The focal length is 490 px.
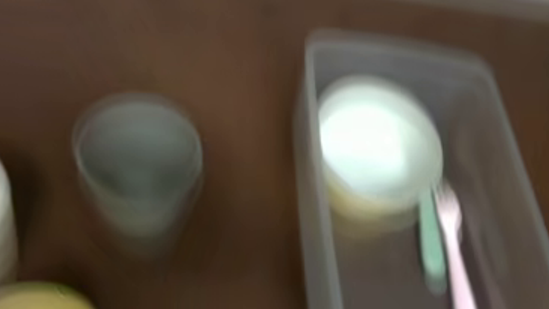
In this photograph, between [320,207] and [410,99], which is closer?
[320,207]

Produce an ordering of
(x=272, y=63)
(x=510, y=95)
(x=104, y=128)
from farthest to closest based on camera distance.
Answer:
(x=510, y=95) → (x=272, y=63) → (x=104, y=128)

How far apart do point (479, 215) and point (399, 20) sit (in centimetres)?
28.0

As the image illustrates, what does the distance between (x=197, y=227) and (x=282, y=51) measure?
0.216 meters

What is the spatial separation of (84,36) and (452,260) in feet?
1.291

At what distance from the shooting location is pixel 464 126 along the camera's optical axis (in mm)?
447

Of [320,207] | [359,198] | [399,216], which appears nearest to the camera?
[320,207]

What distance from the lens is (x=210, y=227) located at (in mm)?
408

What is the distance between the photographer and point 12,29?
0.466m

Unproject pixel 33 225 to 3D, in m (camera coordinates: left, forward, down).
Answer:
(0.171, 0.381, 0.052)

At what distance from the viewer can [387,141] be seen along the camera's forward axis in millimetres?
452

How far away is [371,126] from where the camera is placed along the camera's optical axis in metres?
0.449

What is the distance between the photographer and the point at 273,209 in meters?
0.427

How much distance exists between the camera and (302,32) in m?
0.545

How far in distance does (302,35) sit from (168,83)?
0.159 metres

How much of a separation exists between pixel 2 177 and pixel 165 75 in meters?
0.196

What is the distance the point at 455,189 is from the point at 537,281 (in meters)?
0.120

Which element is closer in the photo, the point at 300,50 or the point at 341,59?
the point at 341,59

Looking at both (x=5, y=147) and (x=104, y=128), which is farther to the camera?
(x=5, y=147)

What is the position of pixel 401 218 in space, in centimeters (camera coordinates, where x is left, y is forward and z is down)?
(-12.0, 44.7, 6.0)

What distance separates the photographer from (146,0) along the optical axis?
0.517 meters

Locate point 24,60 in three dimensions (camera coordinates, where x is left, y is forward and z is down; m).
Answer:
(0.206, 0.452, -0.078)

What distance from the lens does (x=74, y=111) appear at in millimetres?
437
